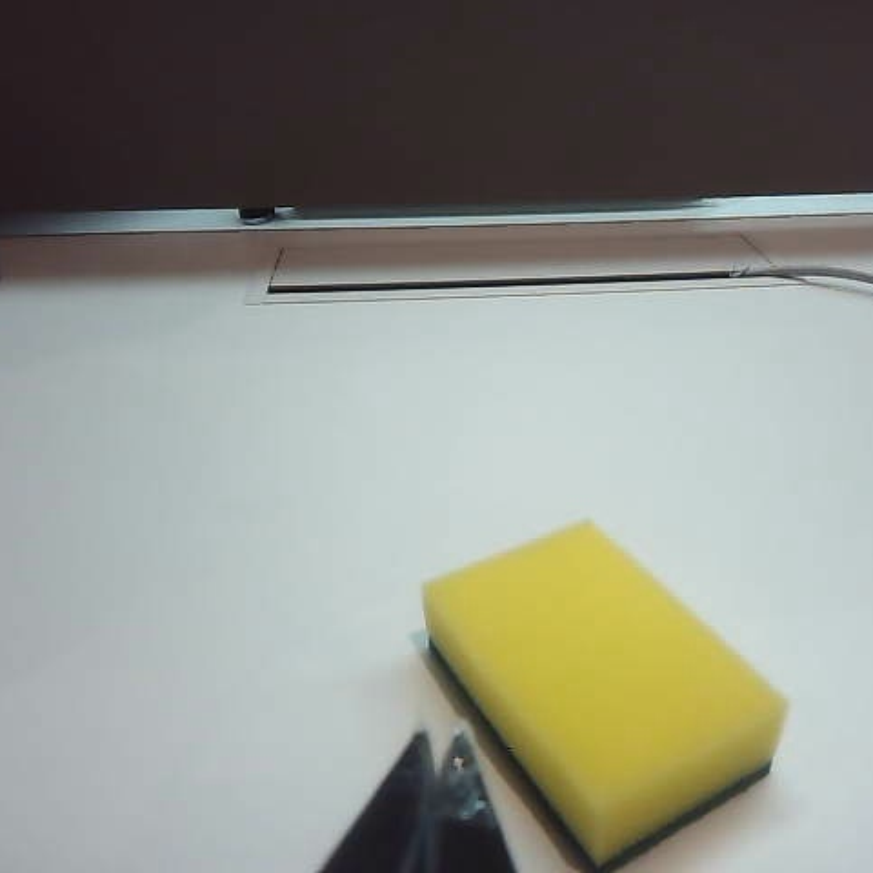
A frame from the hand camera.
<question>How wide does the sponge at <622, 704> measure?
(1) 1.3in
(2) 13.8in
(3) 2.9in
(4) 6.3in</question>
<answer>3</answer>
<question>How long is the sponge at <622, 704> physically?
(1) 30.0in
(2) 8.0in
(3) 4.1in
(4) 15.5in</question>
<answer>3</answer>
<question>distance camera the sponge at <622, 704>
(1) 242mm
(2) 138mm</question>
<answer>1</answer>
